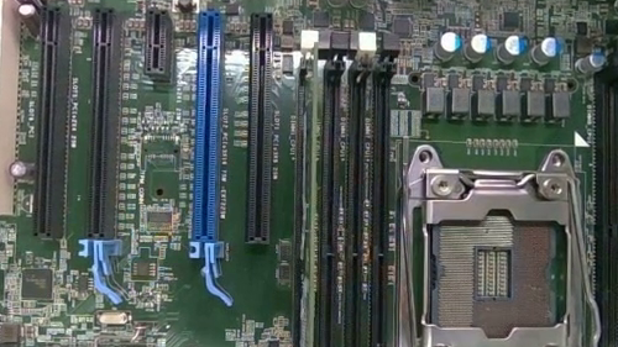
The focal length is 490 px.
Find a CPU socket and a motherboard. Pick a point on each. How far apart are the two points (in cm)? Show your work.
CPU socket: at (496, 298), depth: about 19.7 cm
Motherboard: at (229, 168), depth: about 19.7 cm
Offset across the image: about 12.0 cm
Depth offset = 19.7 - 19.7 = 0.0 cm
Total distance = sqrt(offset across the image^2 + depth offset^2) = sqrt(12.0^2 + 0.0^2) = 12.0 cm
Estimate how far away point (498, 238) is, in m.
0.20
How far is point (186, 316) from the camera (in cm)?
19.5
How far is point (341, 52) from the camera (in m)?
0.18
